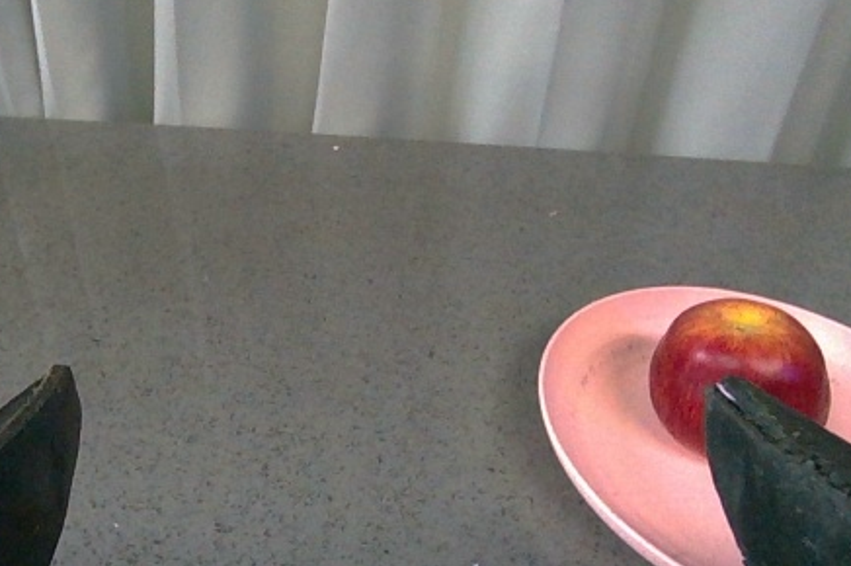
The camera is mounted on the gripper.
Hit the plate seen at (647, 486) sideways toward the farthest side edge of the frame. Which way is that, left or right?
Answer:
Left.
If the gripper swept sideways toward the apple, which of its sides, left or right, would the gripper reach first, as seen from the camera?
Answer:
Left.
